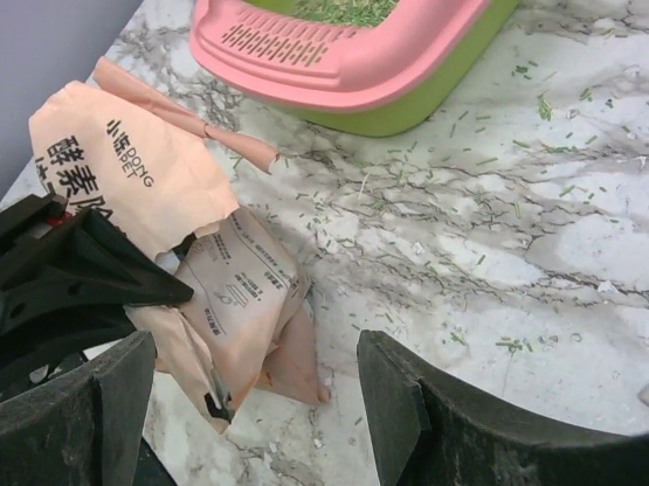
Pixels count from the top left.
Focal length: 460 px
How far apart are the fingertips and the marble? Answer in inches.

9.6 inches

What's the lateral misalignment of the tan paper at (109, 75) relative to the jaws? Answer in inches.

left by 4.3 inches

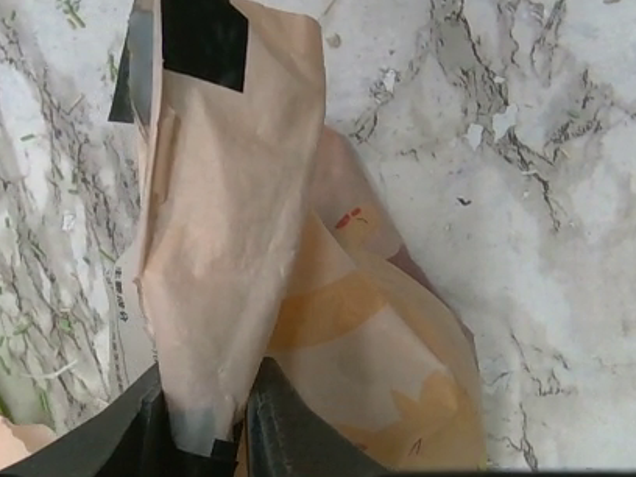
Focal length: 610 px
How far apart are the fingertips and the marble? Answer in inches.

6.2 inches

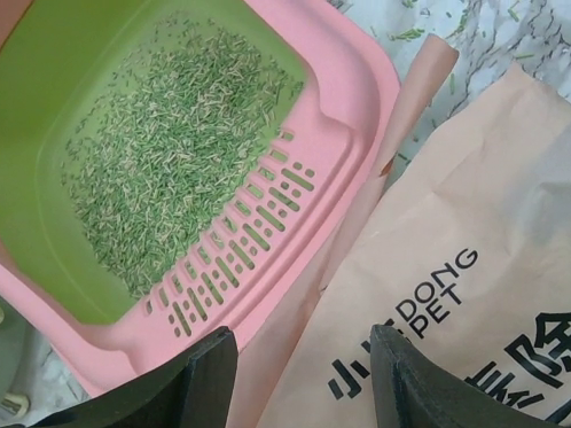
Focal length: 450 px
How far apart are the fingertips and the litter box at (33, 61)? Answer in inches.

16.4 inches

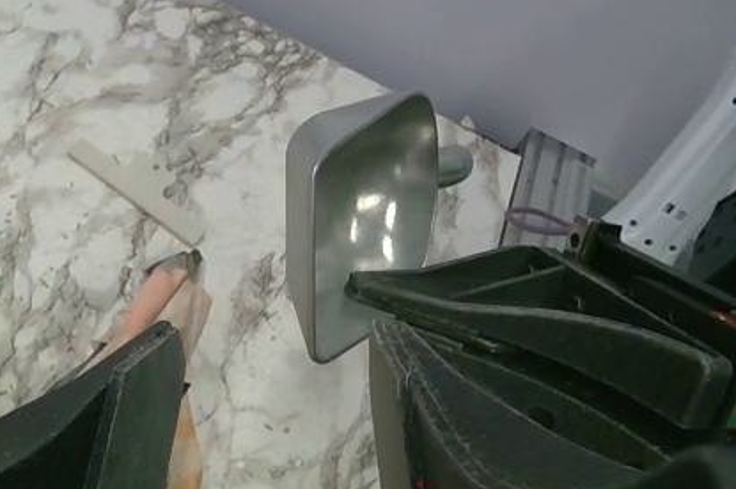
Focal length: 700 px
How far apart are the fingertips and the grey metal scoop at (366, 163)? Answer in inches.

5.1 inches

